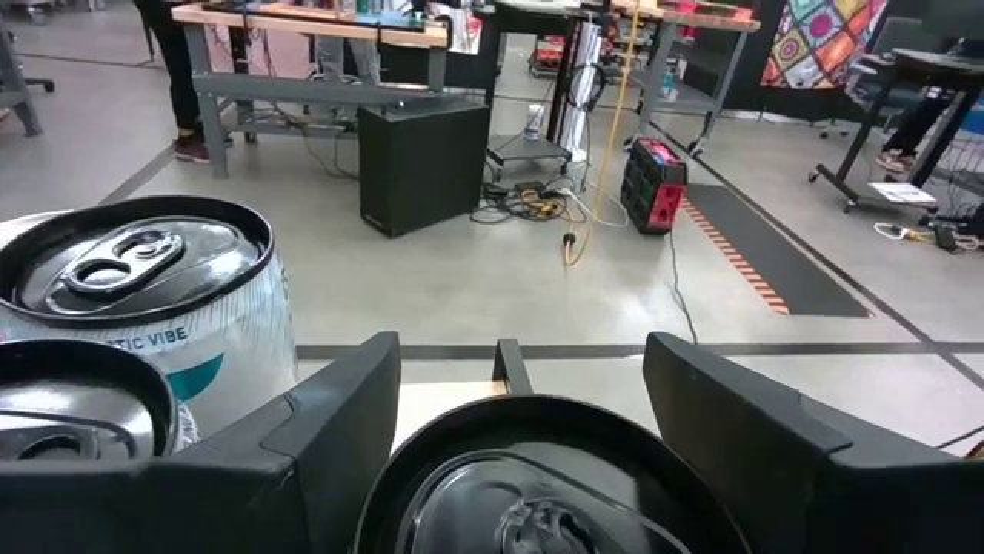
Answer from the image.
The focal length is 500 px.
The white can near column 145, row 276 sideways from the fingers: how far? Close to 8.4cm to the left.
